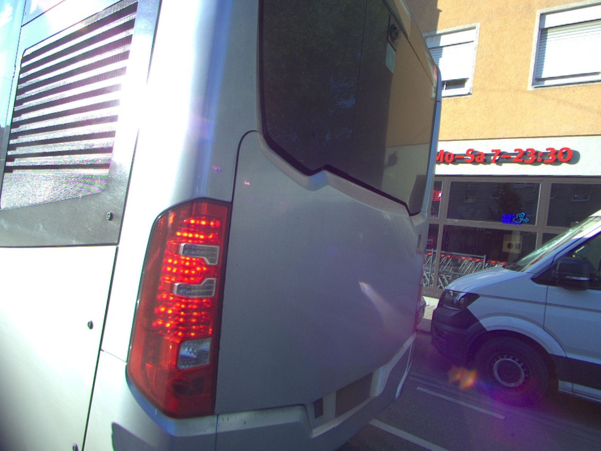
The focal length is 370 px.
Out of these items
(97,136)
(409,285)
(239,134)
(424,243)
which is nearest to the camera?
(239,134)

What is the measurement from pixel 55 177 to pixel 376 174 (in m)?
1.56

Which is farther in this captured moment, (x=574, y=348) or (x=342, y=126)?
(x=574, y=348)

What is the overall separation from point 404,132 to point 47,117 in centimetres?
197

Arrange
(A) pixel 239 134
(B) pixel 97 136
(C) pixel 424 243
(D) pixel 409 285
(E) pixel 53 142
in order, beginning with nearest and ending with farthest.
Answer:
1. (A) pixel 239 134
2. (B) pixel 97 136
3. (E) pixel 53 142
4. (D) pixel 409 285
5. (C) pixel 424 243

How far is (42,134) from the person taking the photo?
179 centimetres

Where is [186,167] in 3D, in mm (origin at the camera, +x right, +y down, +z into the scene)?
(-360, -175, 1174)

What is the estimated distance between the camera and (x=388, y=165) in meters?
2.06

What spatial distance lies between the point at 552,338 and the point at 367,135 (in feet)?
11.2

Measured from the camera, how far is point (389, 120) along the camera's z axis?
2.01 metres

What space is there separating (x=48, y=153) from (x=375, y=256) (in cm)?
177

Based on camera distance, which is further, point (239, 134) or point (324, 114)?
point (324, 114)

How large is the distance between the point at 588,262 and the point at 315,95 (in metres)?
3.75

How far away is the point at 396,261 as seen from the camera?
2253mm

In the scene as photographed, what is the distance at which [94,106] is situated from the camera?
60.3 inches

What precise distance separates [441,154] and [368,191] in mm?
1159

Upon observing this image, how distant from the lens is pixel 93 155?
1405mm

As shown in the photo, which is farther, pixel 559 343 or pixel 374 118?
pixel 559 343

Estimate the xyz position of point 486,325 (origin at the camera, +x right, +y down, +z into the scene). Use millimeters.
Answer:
(2117, 1094, 4227)

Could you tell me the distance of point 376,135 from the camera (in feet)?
6.43

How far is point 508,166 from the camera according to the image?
851cm

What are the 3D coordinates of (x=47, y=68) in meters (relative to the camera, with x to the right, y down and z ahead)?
(-1.29, -0.77, 1.88)

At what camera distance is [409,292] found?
101 inches
